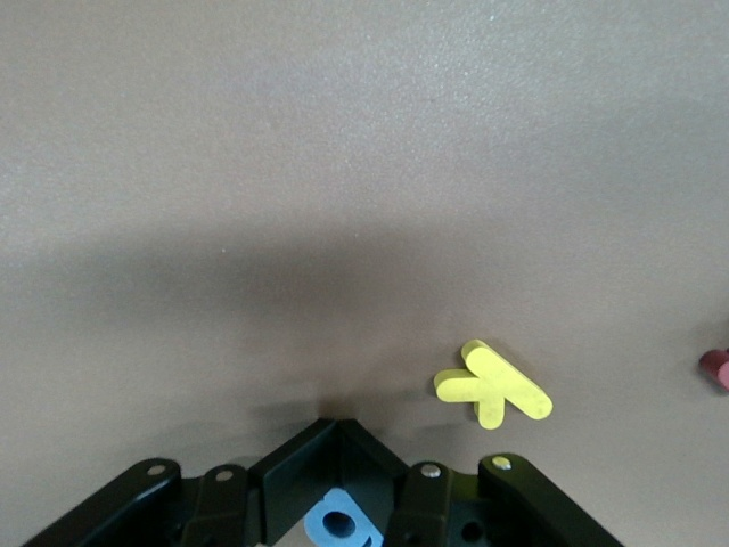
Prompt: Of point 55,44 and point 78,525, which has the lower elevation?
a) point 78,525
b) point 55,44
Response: b

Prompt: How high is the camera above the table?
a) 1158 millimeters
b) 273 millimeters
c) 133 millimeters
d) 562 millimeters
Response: c

